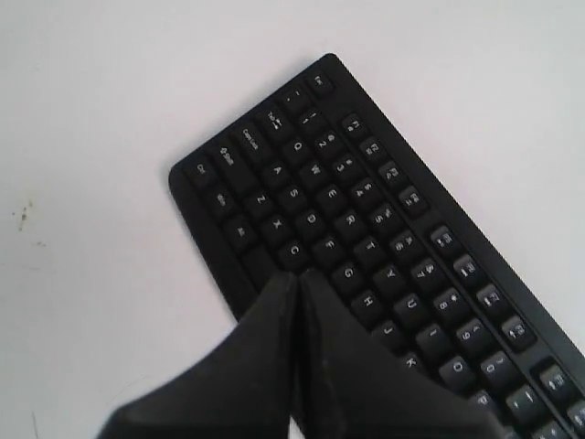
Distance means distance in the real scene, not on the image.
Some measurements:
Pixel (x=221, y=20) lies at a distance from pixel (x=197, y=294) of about 20cm.
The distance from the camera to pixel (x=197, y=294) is 29cm.
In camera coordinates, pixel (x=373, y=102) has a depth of 28cm.
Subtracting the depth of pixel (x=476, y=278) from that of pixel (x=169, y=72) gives 8cm.
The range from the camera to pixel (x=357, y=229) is 26cm.
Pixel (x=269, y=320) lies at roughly 9cm from the camera.
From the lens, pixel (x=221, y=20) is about 33cm away.
